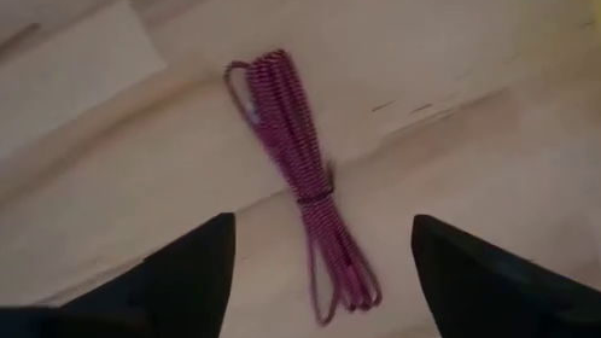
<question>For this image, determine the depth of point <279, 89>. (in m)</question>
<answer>0.214</answer>
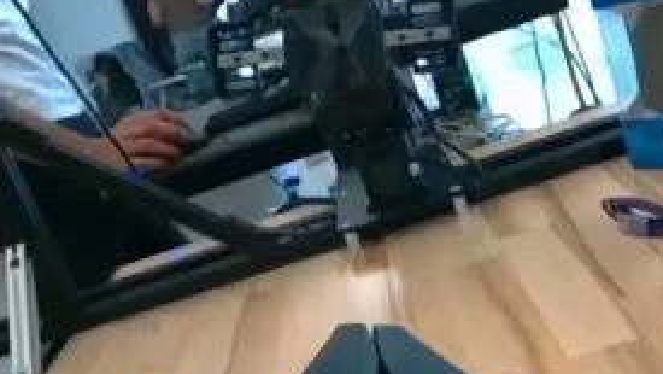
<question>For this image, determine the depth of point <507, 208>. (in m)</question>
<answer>0.712</answer>
